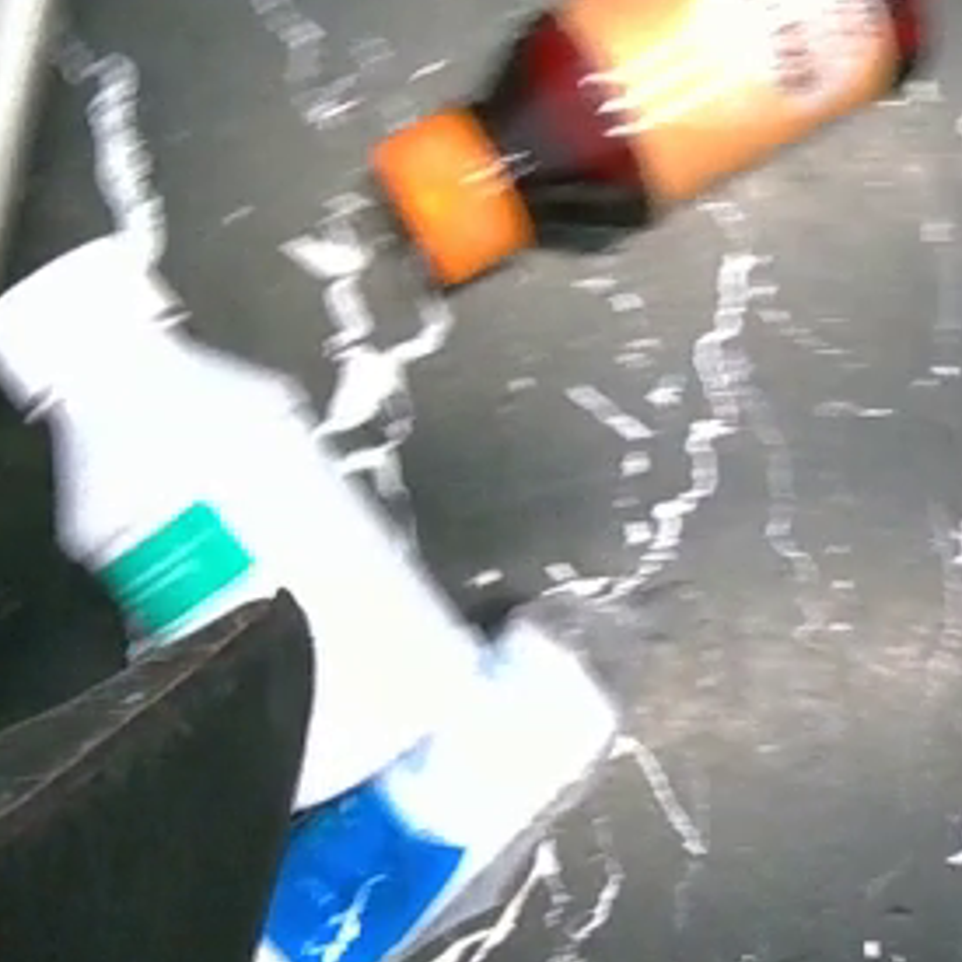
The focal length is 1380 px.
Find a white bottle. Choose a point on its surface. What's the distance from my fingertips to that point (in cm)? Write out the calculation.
Where the fingertips would meet: at (654, 635), depth ~ 14.9 cm
White bottle: at (201, 494), depth ~ 22.3 cm
Forward = object depth - fingertip depth = 22.3 - 14.9 = 7.4 cm
Right of the fingertips ~ -7.4 cm
Down from the fingertips ~ -1.3 cm
Distance = sqrt(forward**2 + right**2 + down**2) = sqrt(7.4**2 + (-7.4)**2 + (-1.3)**2) = 10.5 cm
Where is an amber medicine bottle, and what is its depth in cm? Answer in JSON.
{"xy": [746, 33], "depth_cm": 23.5}
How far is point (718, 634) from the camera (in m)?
0.288
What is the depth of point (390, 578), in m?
0.238
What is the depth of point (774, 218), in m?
0.284
